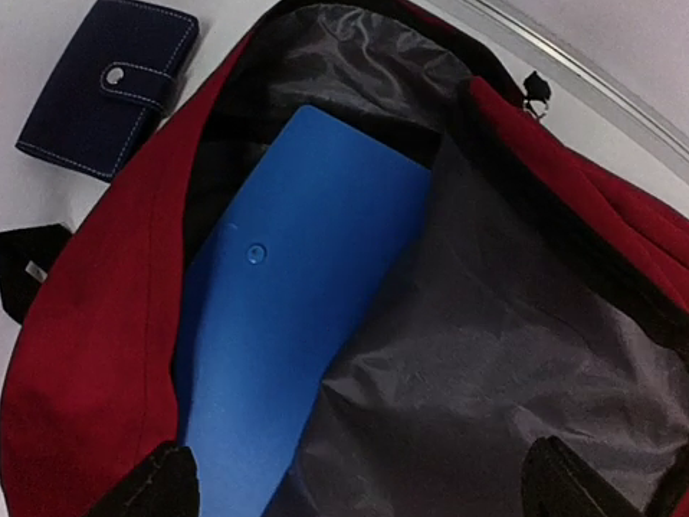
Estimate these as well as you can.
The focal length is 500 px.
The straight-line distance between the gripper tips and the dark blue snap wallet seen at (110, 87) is 23.2 cm.
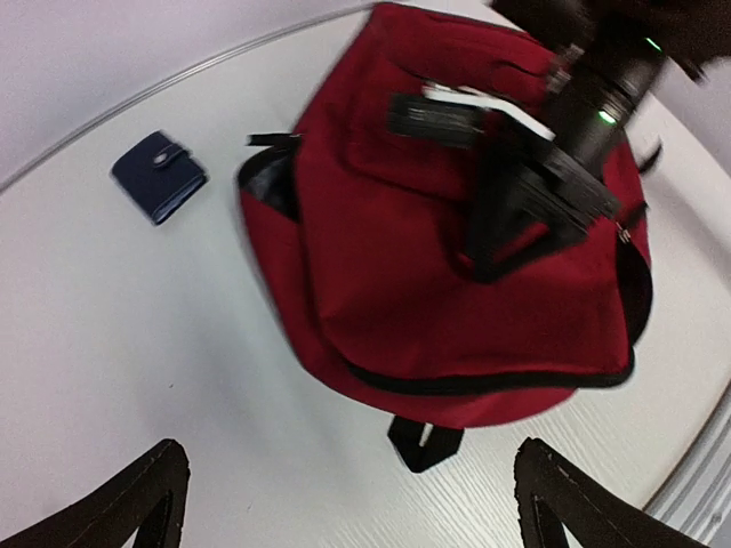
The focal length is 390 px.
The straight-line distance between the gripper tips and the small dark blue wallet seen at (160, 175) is 36.3 cm.
